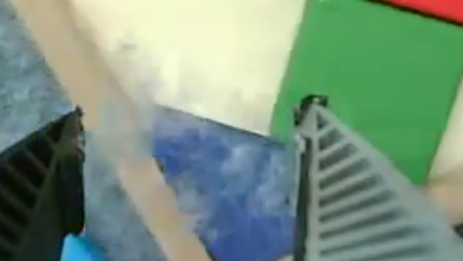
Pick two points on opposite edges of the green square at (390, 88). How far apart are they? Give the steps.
True span ~ 3.6 cm
Endpoints: (289, 57), (452, 107)
Span in the image = sqrt((452 - 289)**2 + (107 - 57)**2) = 170 px
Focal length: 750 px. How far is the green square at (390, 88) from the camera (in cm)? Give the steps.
Depth = focal length * true span / span in the image = 750 * 3.6 / 170 = 15.9 cm
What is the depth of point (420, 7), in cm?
15.7
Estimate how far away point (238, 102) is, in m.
0.17
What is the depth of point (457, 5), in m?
0.16
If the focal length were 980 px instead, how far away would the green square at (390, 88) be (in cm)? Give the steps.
Depth = focal length * true span / span in the image = 980 * 3.6 / 170 = 20.8 cm
